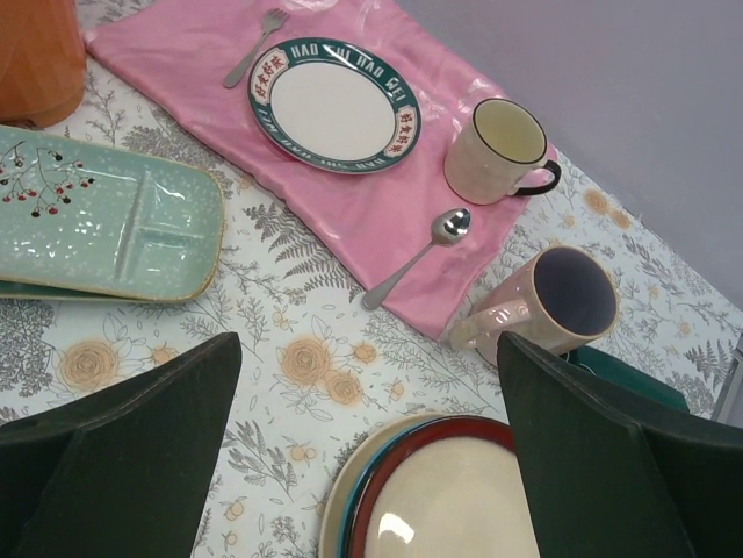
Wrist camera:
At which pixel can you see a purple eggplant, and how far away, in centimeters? not in this picture
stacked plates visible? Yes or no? yes
